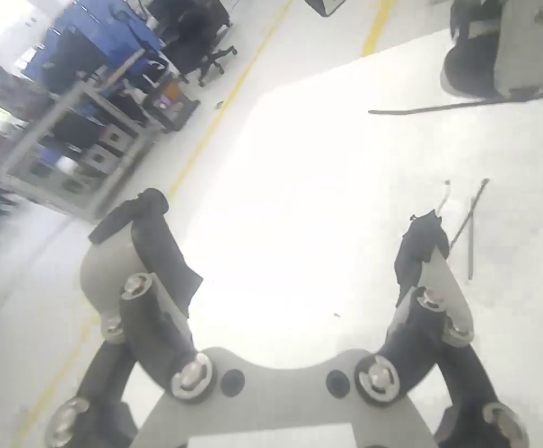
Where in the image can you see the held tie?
(448, 107)

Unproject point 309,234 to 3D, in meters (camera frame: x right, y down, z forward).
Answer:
(0.059, 0.015, 0.368)

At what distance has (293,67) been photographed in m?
2.08

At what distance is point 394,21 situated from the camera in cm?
158.9

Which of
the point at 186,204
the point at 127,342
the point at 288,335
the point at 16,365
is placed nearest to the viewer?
the point at 127,342

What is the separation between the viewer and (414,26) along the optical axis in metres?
1.46

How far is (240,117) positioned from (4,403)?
9.766 ft

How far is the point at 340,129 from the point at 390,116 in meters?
0.09

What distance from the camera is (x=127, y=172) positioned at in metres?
3.05

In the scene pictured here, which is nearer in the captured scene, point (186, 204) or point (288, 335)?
point (288, 335)

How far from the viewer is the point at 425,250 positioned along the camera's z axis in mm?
93

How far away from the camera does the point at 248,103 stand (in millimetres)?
2241

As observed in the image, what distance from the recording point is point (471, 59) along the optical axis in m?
0.12

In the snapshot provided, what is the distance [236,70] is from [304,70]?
115.2 cm

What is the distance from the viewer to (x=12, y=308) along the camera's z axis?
3058 mm

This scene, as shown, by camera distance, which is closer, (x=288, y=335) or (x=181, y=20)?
(x=288, y=335)

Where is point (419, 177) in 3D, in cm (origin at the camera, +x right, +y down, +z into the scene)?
(19.5, -6.1, 30.5)

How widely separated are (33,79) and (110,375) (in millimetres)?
3917
